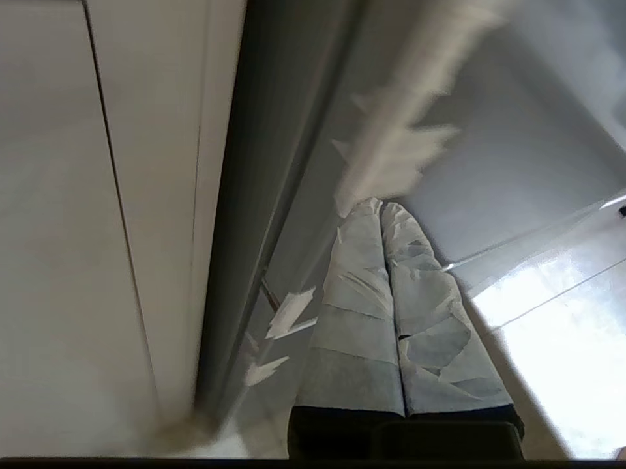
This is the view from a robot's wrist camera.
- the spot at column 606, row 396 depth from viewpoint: 1.4 metres.
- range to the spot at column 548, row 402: 1.3 metres.
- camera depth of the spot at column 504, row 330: 1.4 metres.
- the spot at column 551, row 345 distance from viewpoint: 1.4 metres.
